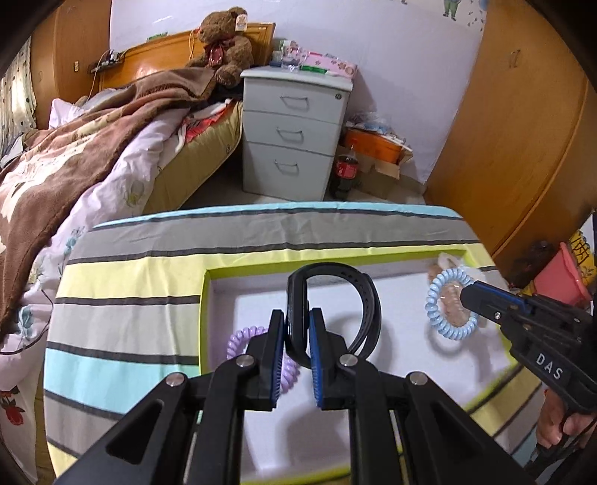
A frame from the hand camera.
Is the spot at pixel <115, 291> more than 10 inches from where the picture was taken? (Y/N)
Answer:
N
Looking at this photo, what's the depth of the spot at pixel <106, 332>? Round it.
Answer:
approximately 0.14 metres
